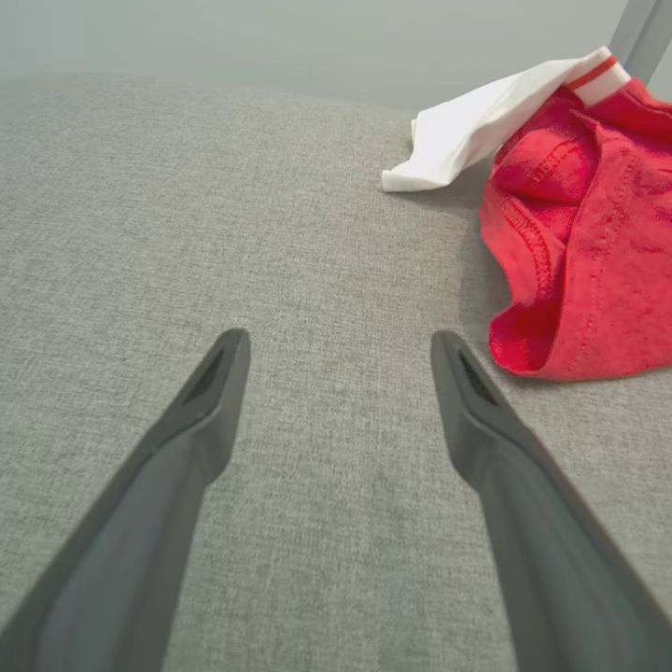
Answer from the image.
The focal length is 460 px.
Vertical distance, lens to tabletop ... 13.5 centimetres
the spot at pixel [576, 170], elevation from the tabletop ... 5.2 centimetres
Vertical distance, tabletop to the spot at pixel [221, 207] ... 0.0 centimetres
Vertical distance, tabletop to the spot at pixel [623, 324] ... 2.0 centimetres
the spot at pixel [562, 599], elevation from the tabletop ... 7.4 centimetres
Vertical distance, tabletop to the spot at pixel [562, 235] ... 3.9 centimetres
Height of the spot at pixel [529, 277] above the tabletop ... 3.3 centimetres
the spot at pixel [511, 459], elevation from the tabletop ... 6.9 centimetres
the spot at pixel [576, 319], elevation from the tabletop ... 2.5 centimetres
